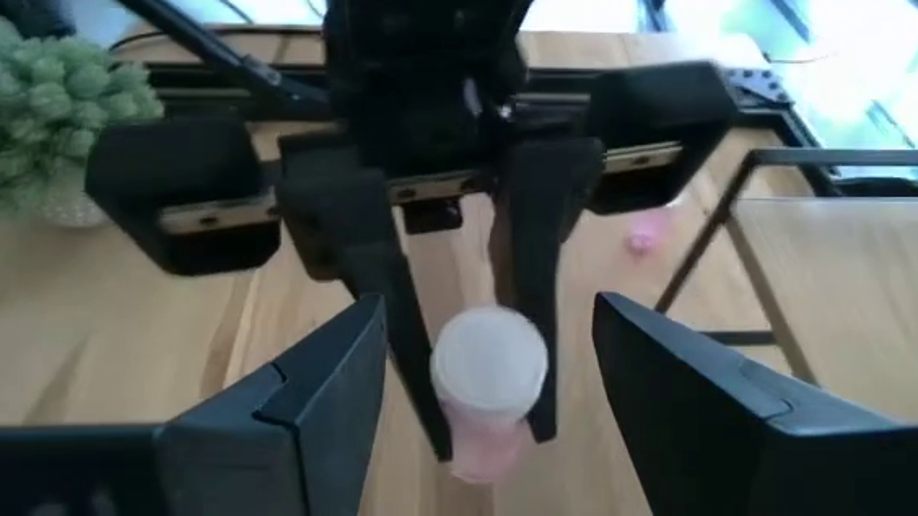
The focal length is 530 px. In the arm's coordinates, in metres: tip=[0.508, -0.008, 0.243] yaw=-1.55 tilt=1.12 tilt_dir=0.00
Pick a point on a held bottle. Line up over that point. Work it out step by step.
Held bottle: at (489, 386)
Spot straight below the gripper: (491, 366)
Gap right in the image ≈ -0.001 m
Gap up in the image ≈ -0.005 m
Image right, in the arm's axes = (cos(yaw), sin(yaw)) = (cos(-1.55), sin(-1.55)) = (0.021, -1.000)
Image up, in the arm's axes = (-sin(yaw), cos(yaw)) = (1.000, 0.021)
Move = gap right × image right + gap up × image up = -0.001 × (0.021, -1.000) + (-0.005) × (1.000, 0.021) = (-0.005, 0.001) m
Target = tip + move = (0.508, -0.008) + (-0.005, 0.001) = (0.503, -0.007) m
Length of the move = √((-0.005)² + 0.001²) = 0.005 m
Already lined up (within 0.02 m)? 0.005 < 0.02, so yes
